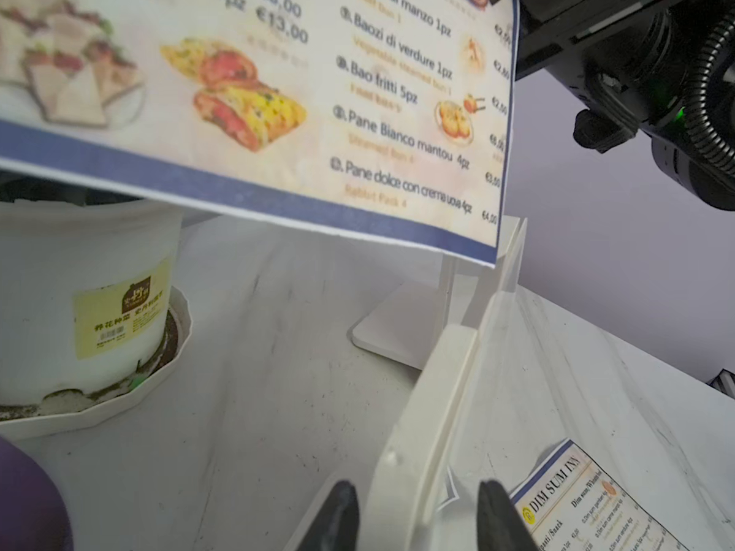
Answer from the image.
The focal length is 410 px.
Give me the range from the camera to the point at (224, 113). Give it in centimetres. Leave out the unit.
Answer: 8.3
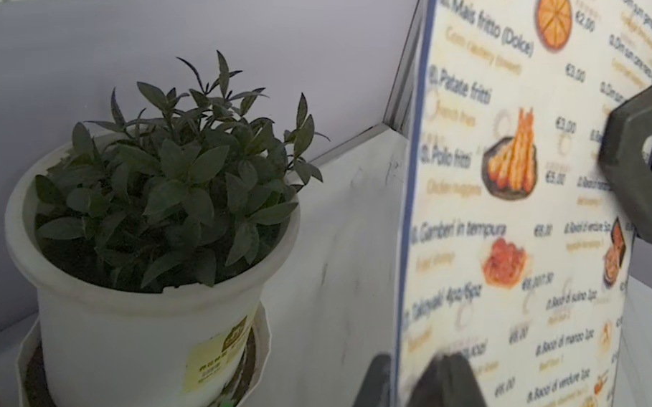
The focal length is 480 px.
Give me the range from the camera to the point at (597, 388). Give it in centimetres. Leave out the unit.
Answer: 16.1
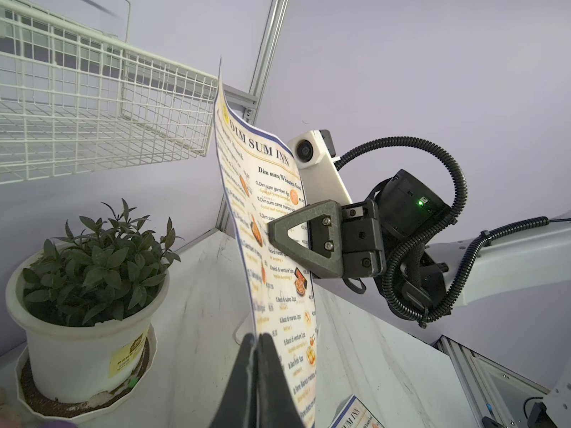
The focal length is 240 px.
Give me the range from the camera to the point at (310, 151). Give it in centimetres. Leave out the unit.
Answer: 24.7
